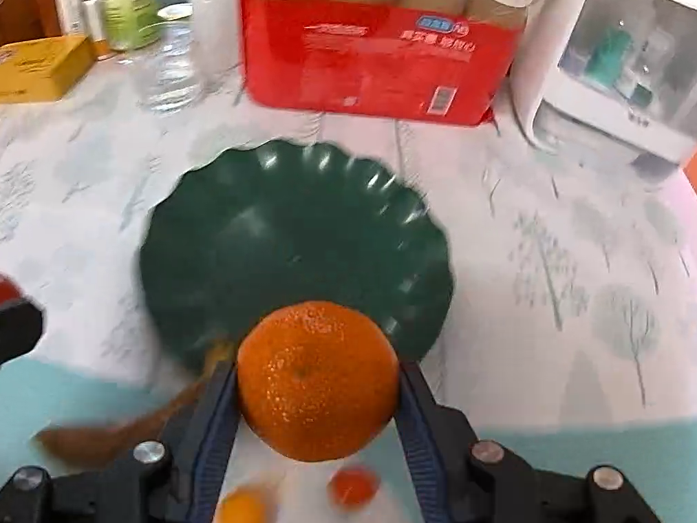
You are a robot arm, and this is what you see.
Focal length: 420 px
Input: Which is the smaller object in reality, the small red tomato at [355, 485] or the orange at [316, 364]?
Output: the small red tomato
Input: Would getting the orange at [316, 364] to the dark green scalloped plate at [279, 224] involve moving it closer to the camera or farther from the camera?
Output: farther
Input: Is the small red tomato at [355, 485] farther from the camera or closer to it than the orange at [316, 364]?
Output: farther
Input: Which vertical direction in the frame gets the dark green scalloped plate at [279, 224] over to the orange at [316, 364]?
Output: down
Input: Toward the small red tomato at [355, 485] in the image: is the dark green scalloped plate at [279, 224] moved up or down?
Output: down
